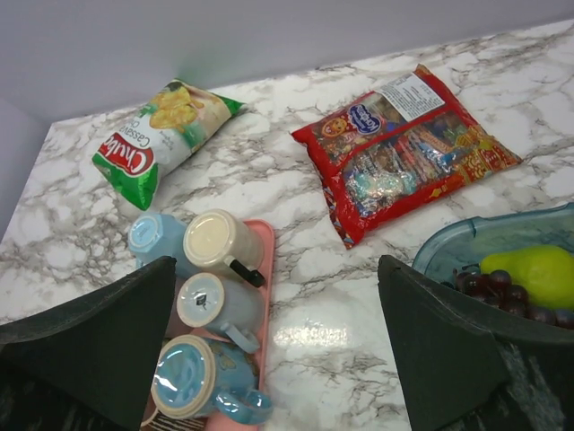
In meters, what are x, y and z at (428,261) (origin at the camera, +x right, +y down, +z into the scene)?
(0.147, 0.047, 0.372)

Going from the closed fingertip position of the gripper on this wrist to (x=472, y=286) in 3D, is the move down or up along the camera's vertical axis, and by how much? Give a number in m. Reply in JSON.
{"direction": "down", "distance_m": 0.051}

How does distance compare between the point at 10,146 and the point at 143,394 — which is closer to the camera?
the point at 143,394

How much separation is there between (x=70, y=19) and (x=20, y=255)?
0.47 m

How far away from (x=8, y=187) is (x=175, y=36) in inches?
21.54

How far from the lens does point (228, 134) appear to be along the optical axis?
658 millimetres

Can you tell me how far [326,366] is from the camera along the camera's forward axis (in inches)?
17.29

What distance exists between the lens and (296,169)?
22.63 inches

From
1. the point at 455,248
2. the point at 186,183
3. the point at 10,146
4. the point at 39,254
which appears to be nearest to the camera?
the point at 455,248

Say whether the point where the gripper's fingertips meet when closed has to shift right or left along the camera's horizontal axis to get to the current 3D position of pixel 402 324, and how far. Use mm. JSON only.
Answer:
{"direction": "right", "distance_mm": 43}

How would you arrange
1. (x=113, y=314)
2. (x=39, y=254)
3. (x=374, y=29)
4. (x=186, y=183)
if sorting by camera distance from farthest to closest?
(x=39, y=254), (x=186, y=183), (x=374, y=29), (x=113, y=314)

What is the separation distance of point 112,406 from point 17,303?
74.8 cm

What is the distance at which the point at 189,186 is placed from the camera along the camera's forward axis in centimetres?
63.8

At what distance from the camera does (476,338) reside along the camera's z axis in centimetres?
6.9

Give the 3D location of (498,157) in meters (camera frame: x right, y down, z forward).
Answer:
(0.270, -0.077, 0.450)

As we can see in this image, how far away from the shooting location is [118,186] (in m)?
0.61

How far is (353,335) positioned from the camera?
44.4 centimetres

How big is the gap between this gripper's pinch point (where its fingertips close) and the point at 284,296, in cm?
35.7

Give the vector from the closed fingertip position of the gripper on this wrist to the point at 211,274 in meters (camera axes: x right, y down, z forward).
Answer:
(-0.090, 0.050, 0.285)

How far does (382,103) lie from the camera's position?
1.688ft

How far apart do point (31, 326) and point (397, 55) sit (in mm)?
653

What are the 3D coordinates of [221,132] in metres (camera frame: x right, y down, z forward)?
(-0.129, -0.161, 0.667)

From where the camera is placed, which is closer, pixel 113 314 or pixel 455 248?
pixel 113 314

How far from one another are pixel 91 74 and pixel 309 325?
2.211 ft

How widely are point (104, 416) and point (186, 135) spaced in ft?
1.84

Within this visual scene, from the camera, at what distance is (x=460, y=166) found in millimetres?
455

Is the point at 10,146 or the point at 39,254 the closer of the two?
the point at 39,254
